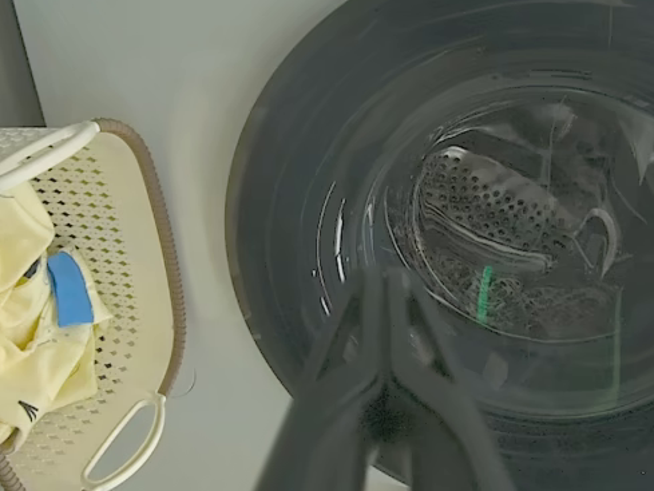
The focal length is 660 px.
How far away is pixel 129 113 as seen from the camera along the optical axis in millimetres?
542

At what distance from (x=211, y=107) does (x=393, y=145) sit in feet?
0.47

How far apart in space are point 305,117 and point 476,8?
139mm

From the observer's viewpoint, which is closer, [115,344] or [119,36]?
[119,36]

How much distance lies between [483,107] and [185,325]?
0.36 m

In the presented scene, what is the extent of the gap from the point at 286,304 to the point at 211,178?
0.12m

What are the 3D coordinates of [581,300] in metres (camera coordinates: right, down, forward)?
(0.217, 0.048, 0.552)

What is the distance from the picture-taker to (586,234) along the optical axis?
0.52 meters

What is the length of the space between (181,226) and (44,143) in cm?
16.9

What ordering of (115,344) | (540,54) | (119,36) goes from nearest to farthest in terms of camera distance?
(540,54) → (119,36) → (115,344)

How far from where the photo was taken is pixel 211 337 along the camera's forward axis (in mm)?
657

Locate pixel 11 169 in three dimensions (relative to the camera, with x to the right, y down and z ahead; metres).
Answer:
(-0.188, -0.046, 0.407)

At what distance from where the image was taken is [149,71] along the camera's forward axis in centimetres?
51.4

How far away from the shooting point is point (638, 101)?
0.41m

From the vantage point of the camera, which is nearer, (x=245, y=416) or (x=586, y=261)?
(x=586, y=261)

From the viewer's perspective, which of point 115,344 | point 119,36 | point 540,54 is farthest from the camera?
point 115,344

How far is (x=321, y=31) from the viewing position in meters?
0.42

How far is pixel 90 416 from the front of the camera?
60.2cm

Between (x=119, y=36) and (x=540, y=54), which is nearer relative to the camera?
(x=540, y=54)

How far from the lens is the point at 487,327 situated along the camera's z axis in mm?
599

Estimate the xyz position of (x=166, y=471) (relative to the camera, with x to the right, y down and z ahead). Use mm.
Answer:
(-219, 312, 955)

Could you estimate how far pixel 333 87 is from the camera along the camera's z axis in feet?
1.44
